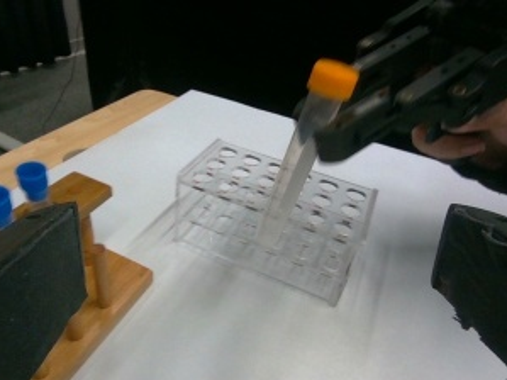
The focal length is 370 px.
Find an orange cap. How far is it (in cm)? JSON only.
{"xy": [334, 75], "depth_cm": 16.5}
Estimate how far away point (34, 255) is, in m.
0.07
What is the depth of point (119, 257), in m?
0.30
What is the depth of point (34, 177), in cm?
20.2
